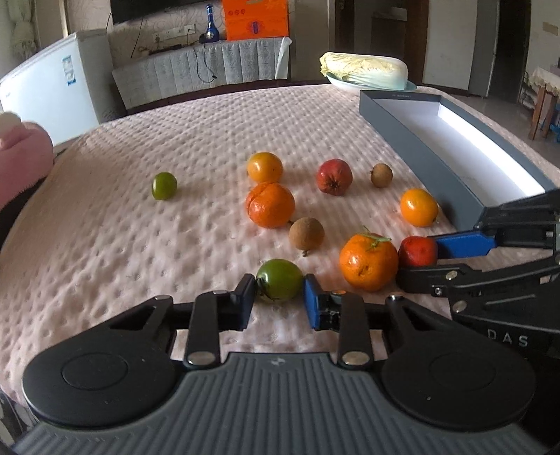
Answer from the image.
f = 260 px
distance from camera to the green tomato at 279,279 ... 0.145 m
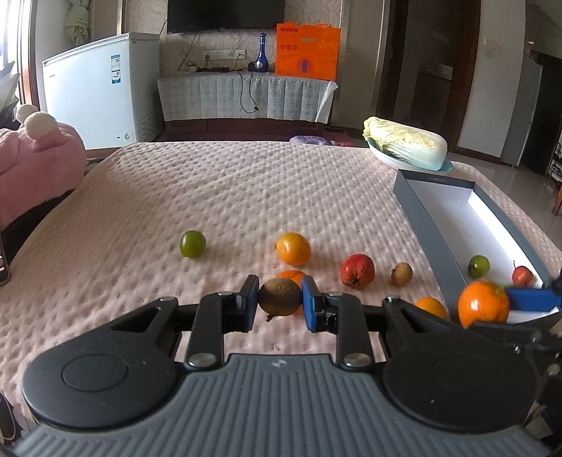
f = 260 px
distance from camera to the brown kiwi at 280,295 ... 0.137 m
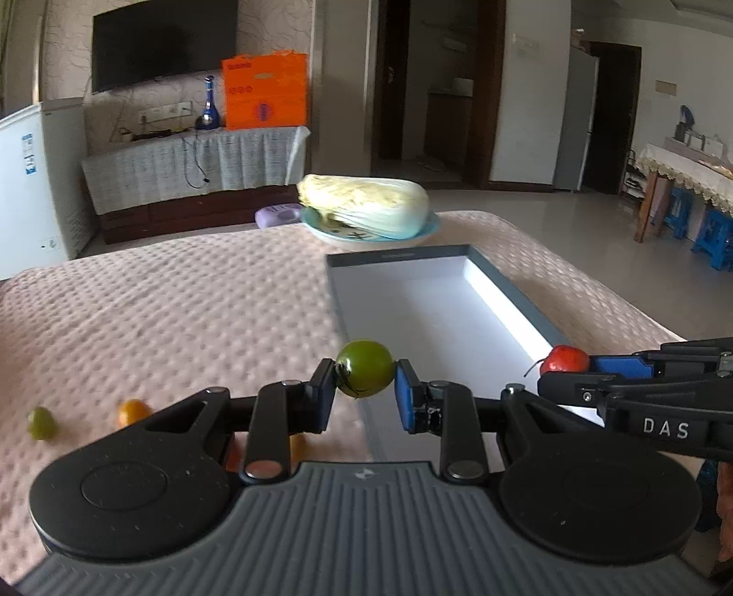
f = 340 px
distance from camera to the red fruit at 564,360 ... 0.176 m
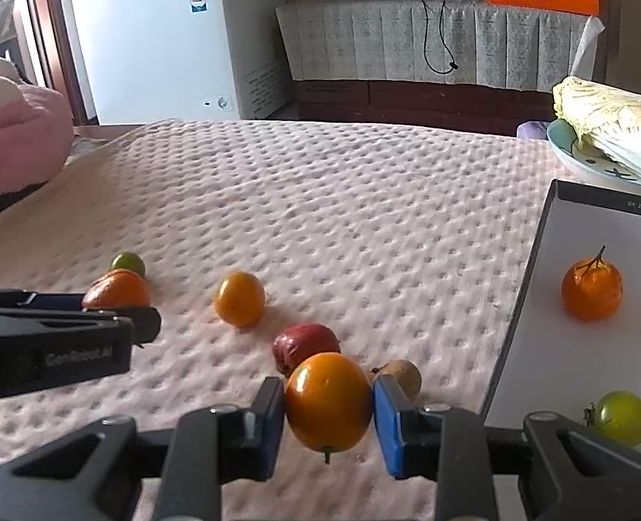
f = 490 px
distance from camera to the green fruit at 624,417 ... 0.184 m
